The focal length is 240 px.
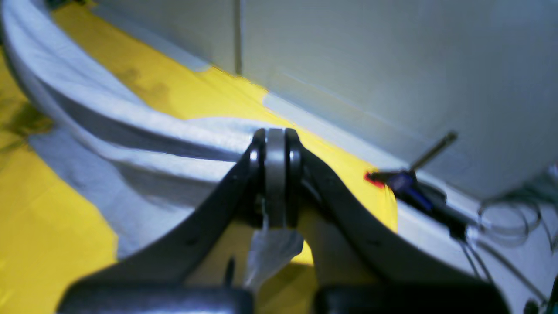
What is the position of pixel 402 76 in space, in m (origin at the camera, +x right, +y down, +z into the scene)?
(0.250, -0.164, 0.486)

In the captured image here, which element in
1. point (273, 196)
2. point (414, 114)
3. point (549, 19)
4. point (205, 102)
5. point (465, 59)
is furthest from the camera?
point (205, 102)

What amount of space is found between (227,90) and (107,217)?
0.45m

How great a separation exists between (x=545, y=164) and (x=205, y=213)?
653 millimetres

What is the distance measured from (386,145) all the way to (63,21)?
1.16m

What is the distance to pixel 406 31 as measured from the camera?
426 mm

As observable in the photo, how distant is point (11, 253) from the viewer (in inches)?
17.28

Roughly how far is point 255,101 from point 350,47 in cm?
31.5

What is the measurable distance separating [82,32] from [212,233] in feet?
3.59

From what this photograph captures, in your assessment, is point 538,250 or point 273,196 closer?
point 273,196

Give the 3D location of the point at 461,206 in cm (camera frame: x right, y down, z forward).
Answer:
(44.8, 12.1, 58.6)

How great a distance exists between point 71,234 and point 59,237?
0.02 metres

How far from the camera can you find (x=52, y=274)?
43.0cm

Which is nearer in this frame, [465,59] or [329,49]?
[465,59]

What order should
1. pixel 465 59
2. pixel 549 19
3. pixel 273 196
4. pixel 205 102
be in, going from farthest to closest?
pixel 205 102, pixel 465 59, pixel 549 19, pixel 273 196

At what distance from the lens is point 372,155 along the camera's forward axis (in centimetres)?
65.1

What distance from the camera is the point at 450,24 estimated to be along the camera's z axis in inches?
15.13

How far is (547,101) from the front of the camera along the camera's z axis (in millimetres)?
380

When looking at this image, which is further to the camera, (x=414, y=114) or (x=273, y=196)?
(x=414, y=114)

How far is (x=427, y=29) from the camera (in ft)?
1.33

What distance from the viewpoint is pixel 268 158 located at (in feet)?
0.31

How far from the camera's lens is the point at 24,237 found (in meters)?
0.46

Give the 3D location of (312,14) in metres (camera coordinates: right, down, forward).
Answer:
(0.069, -0.300, 0.501)
